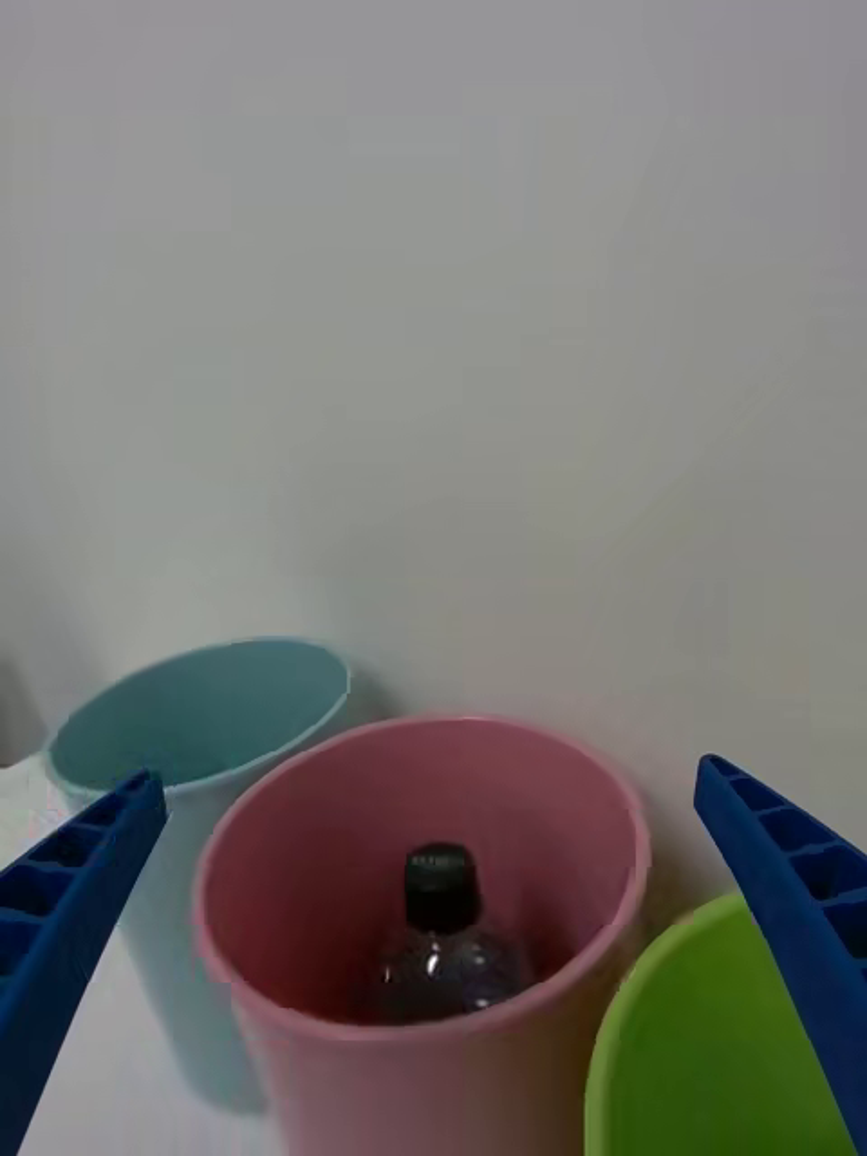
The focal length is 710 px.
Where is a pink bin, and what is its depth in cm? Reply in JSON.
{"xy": [297, 900], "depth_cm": 31.5}
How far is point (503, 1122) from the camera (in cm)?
20.6
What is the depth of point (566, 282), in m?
0.262
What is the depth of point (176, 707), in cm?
45.5
